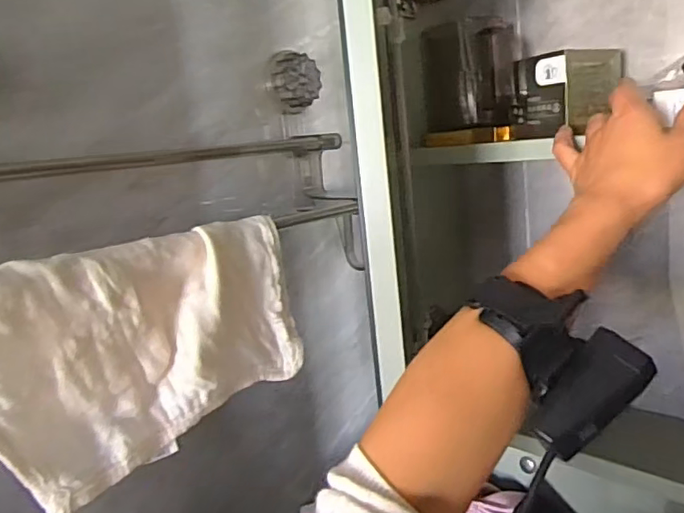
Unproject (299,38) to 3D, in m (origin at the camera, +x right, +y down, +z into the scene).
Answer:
(-0.039, -0.201, 0.518)

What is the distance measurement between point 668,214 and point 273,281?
1.205ft

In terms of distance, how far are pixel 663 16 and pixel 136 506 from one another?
590 mm

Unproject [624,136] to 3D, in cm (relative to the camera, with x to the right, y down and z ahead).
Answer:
(18.4, -7.9, 36.3)

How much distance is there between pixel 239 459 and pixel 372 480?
0.282 metres

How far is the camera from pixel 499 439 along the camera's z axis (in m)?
0.296

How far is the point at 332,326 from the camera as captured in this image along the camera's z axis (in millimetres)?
575

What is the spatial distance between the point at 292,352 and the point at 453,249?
0.292 m

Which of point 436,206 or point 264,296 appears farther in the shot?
point 436,206

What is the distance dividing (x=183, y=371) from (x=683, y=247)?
1.437ft

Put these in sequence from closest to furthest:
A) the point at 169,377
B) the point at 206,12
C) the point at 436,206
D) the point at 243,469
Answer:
the point at 169,377 → the point at 206,12 → the point at 243,469 → the point at 436,206

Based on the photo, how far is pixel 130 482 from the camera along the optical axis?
17.79 inches

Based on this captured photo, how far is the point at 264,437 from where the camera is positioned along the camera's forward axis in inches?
21.18

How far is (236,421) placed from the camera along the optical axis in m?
0.517

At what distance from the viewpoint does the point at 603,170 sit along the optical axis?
356 mm

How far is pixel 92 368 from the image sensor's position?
1.026 ft

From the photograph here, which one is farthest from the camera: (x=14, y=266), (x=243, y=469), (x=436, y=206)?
(x=436, y=206)

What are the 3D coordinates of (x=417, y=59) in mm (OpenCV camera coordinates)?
(78, -204, 580)

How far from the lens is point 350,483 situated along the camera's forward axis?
0.274m

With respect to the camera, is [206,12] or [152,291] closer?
[152,291]

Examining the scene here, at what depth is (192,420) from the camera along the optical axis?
0.352 m

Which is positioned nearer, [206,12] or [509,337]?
[509,337]

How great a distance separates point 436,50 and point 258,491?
17.90 inches
